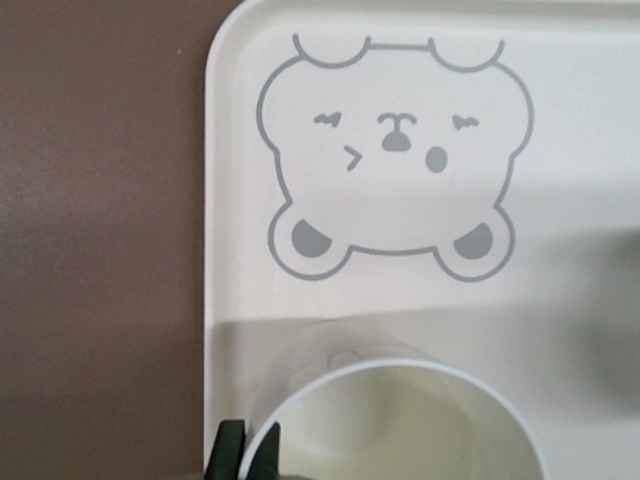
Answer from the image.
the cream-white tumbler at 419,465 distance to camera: 19.6 centimetres
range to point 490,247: 21.3 centimetres
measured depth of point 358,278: 20.8 centimetres
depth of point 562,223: 21.6 centimetres
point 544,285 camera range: 21.6 centimetres
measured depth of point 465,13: 20.7 centimetres
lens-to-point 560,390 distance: 21.8 centimetres
